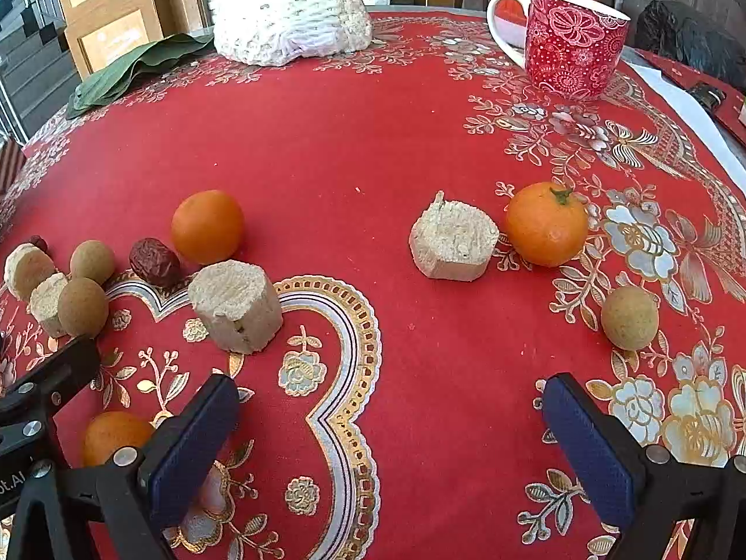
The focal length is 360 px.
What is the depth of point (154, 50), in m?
0.285
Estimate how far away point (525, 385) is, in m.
0.113
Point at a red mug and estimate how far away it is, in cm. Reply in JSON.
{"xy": [576, 44], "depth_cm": 19.6}
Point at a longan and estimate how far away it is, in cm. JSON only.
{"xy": [629, 318], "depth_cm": 10.7}
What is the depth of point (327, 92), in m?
0.238
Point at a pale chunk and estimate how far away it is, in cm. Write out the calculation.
Position in the image: (454, 245)
Edges: (413, 224), (489, 259)
Size in the image = √((489 - 413)² + (259 - 224)²) = 84 px
True size ≈ 3.2 cm
Depth = focal length · true size / size in the image = 360 · 3.2 / 84 = 13.7 cm
